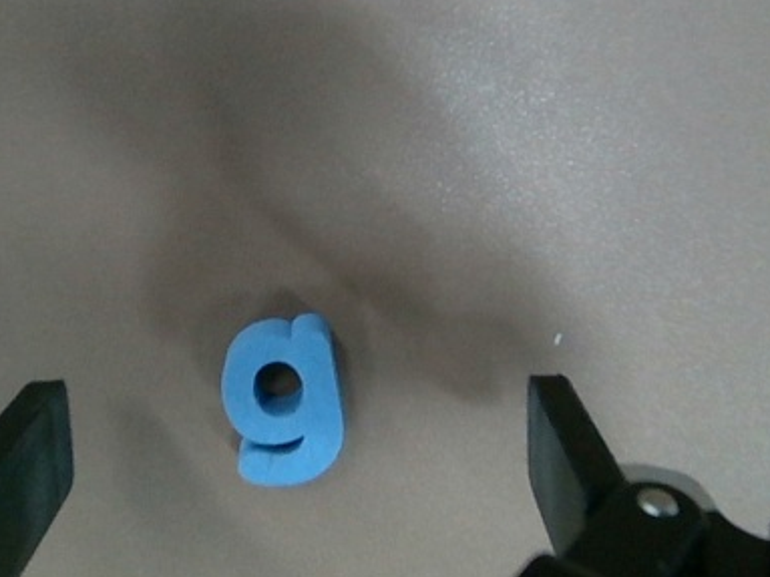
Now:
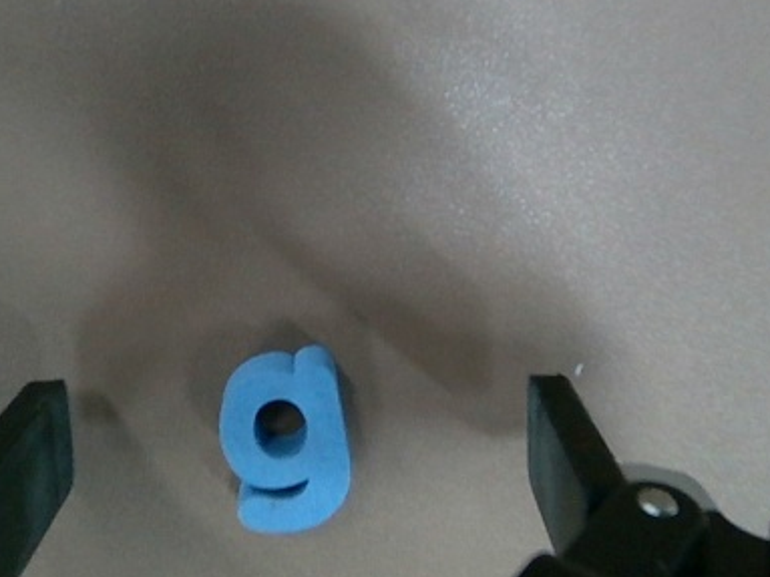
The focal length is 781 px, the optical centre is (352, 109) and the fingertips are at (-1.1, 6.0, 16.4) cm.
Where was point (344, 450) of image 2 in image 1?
[337, 411]
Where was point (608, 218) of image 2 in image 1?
[586, 197]
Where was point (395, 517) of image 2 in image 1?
[384, 474]
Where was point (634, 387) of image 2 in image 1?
[610, 356]
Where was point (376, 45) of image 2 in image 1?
[370, 33]
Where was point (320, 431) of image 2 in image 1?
[315, 392]
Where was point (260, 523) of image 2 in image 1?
[258, 477]
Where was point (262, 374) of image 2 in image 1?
[261, 339]
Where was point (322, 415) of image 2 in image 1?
[317, 377]
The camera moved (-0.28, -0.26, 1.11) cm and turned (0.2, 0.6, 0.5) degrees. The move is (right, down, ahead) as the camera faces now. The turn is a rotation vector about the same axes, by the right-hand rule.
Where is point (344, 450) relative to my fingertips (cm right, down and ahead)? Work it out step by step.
In image 1: (337, 411)
Lens distortion: small
Corrected for the turn = (337, 411) rotated by (-0.2, -0.6, -0.5) degrees = (331, 414)
Disparity in y = 414 - 450 = -36 px
Pixels from centre = 414 - 109 = 305 px
Depth = (focal length * move down - pixels from centre * move ahead) / disparity = (781 * (-0.26) - 305 * 1.11) / (-36) = (-203.06 - 338.55) / (-36) = -541.61 / (-36) = 15.0 cm
Right of the camera = (x - centre x) * depth / focal length = (344 - 352) * 15.0 / 781 = -0.2 cm
Down from the camera = (y - centre y) * depth / focal length = (450 - 109) * 15.0 / 781 = 6.5 cm
Offset = (right, down, depth) - fingertips = (-0.2, 6.5, 15.0) - (-1.1, 6.0, 16.4) = (0.9, 0.5, -1.4) cm
Between the fingers? yes
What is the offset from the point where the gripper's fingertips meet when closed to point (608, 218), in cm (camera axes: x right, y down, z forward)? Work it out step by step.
In image 1: (586, 197)
Lens distortion: small
Corrected for the turn = (586, 197) rotated by (-0.2, -0.6, -0.5) degrees = (578, 197)
Disparity in x = 578 - 608 = -30 px
Pixels from centre = 578 - 352 = 226 px
Depth = (focal length * move right - pixels from centre * move ahead) / disparity = (781 * (-0.28) - 226 * 1.11) / (-30) = (-218.68 - 250.86) / (-30) = -469.54 / (-30) = 15.7 cm
Right of the camera = (x - centre x) * depth / focal length = (608 - 352) * 15.7 / 781 = 5.1 cm
Down from the camera = (y - centre y) * depth / focal length = (218 - 109) * 15.7 / 781 = 2.2 cm
Offset = (right, down, depth) - fingertips = (5.1, 2.2, 15.7) - (-1.1, 6.0, 16.4) = (6.2, -3.8, -0.7) cm
Between the fingers? no
